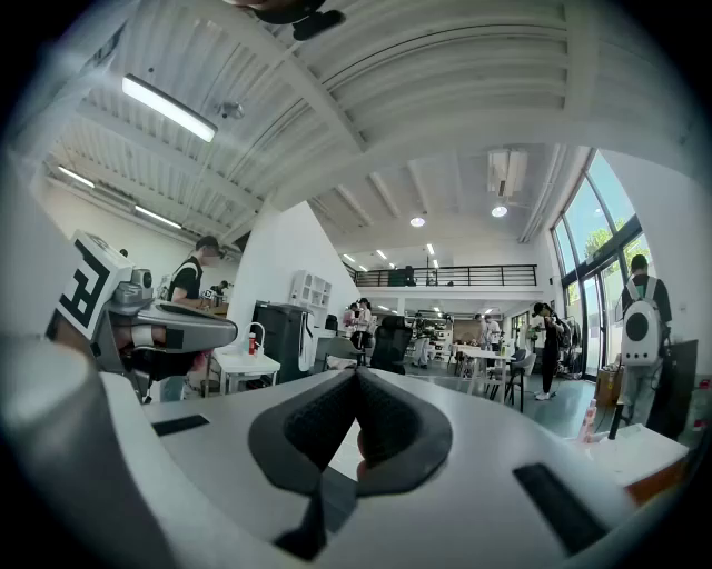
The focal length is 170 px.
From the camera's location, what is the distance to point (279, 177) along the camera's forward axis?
1.79 m

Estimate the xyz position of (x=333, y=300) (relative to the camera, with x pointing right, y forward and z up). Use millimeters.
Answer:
(-622, 4289, -404)

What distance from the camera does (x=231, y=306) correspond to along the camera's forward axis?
1.78 m

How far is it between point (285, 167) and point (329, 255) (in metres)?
2.61

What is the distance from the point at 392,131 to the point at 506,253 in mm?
6424

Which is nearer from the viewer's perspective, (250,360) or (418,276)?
(250,360)

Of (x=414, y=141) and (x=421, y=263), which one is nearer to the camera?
(x=414, y=141)

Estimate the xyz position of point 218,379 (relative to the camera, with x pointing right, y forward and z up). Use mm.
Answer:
(-1683, 1529, -1150)

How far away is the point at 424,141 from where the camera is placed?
39.64 inches

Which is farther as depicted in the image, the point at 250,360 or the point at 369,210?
the point at 369,210

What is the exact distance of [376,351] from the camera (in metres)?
2.07

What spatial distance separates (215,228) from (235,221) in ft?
1.82

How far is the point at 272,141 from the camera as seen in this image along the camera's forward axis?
1.28 metres

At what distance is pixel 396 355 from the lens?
74.58 inches

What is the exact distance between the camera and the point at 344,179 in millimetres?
1502

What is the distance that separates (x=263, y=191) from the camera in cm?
205.5

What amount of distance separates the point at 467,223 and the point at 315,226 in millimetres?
5737

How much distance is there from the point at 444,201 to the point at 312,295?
586.1cm

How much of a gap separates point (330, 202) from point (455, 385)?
707.6cm

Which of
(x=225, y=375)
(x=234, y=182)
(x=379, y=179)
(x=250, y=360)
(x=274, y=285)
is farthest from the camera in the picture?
(x=379, y=179)

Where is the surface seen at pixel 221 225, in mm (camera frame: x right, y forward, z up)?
(-2940, 2952, 1307)

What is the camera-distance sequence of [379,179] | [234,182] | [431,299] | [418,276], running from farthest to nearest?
[418,276] → [431,299] → [379,179] → [234,182]

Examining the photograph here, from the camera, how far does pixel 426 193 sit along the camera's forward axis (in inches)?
214.52
